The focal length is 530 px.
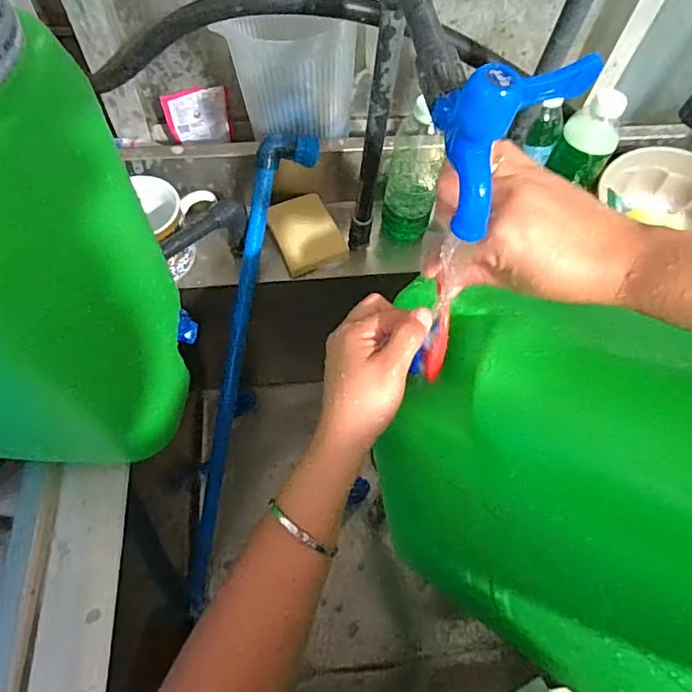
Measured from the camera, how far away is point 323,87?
0.541m

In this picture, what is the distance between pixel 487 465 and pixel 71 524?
394 millimetres

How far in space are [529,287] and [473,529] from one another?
204 mm

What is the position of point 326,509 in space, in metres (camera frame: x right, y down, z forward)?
(-0.013, 0.102, 0.359)

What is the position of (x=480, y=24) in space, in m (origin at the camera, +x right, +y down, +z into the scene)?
(0.168, -0.405, 0.604)

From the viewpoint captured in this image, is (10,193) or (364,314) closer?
(10,193)

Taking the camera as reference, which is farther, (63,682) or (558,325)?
(63,682)

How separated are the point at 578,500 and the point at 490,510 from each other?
76 mm

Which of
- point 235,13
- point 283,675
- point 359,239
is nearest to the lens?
point 283,675

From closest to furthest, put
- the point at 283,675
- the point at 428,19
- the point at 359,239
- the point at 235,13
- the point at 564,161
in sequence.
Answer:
the point at 428,19 < the point at 283,675 < the point at 235,13 < the point at 564,161 < the point at 359,239

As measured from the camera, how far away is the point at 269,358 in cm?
107.9

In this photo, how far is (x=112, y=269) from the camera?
13.02 inches

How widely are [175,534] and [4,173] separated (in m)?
0.686

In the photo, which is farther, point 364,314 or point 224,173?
point 224,173

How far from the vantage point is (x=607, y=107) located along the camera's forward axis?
51.5 centimetres

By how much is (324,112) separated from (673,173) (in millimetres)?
442

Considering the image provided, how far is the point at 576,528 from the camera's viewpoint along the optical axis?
1.086 feet

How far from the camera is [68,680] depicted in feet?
1.581

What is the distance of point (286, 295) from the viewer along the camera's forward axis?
1.077 meters

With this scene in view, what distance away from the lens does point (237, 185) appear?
25.06 inches

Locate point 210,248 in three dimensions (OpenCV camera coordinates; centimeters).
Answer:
(-19.1, -14.3, 72.7)

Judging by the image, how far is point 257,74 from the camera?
0.523m

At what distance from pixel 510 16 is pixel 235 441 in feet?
2.455
